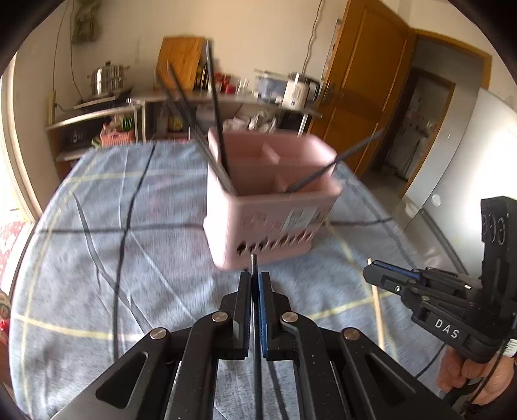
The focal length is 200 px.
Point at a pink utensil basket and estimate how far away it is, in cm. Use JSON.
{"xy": [266, 222], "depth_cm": 20.7}
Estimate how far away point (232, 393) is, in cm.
14.0
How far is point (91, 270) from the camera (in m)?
0.186
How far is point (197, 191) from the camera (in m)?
0.330
